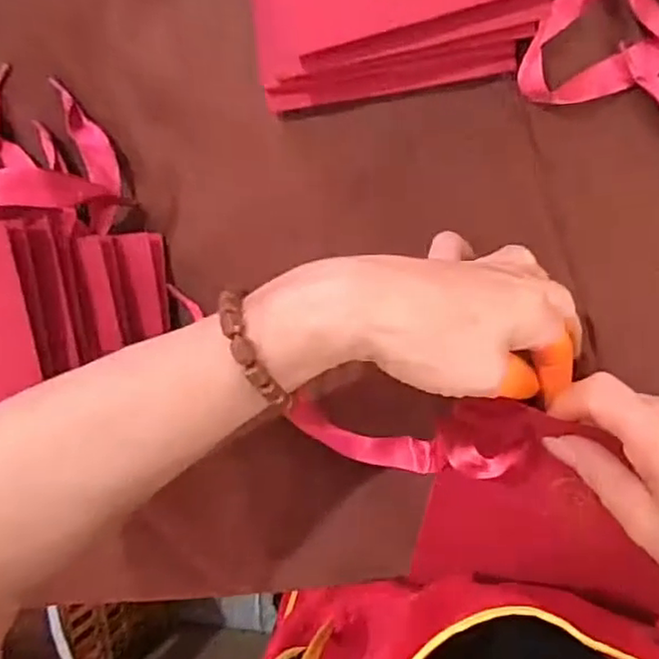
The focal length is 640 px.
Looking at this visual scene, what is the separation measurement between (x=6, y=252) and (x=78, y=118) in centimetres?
10.3

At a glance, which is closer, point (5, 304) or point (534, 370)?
point (534, 370)

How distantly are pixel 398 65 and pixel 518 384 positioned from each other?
181 mm

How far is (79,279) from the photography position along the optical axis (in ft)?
1.213

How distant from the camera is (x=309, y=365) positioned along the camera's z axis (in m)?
0.240

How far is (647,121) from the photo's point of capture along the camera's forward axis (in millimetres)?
329

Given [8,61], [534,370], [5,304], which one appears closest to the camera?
[534,370]

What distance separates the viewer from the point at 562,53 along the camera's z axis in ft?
1.095

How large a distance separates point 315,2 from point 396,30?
0.045 metres

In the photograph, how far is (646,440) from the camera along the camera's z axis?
23.5cm

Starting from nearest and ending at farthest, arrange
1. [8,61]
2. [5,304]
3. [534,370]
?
[534,370]
[5,304]
[8,61]

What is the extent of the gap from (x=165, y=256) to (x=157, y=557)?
17.5 centimetres

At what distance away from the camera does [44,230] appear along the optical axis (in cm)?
35.8

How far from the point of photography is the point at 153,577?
0.395 meters

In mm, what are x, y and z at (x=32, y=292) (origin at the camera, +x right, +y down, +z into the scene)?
(-144, -19, 350)

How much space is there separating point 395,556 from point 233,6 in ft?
1.080

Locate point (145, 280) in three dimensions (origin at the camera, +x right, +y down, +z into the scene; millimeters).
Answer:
(-100, -28, 387)

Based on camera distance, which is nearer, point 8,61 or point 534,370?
point 534,370

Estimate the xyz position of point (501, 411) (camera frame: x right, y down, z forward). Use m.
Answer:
(0.085, 0.040, 0.306)

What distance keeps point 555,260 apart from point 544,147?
63mm

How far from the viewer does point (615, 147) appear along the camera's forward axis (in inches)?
13.26

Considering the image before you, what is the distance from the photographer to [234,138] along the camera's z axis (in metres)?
0.389

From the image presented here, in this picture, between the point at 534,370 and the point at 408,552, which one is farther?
the point at 408,552
